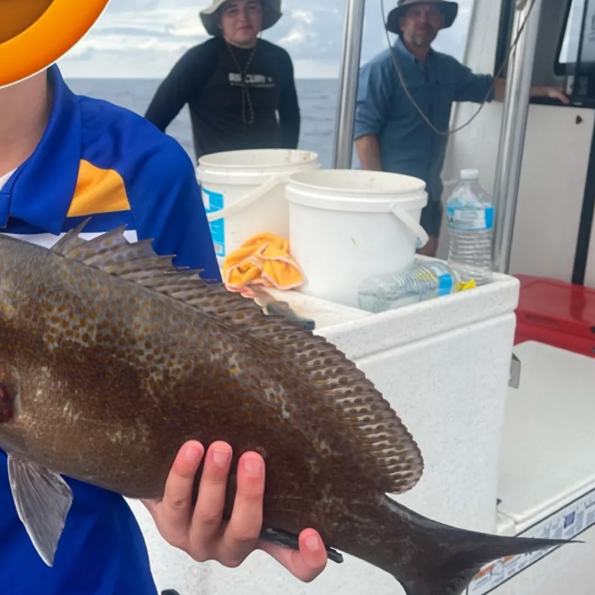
From the camera's viewpoint, is point column 272, row 419 closer in than the plastic water bottle near column 471, row 229? Format: JSON
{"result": true}
What's the length of the vector from the orange towel near column 262, row 264 to the white plastic bucket near column 352, row 227 in m? Round it. Format: JSON
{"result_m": 0.2}
Taking the white plastic bucket near column 352, row 227 as the reference, how far behind it is the necklace near column 244, row 84 in depth in m? Round it. Format: JSON
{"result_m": 1.3}
Tell me whether point column 567, row 350 is closer to the camera than the orange towel. Format: JSON
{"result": false}
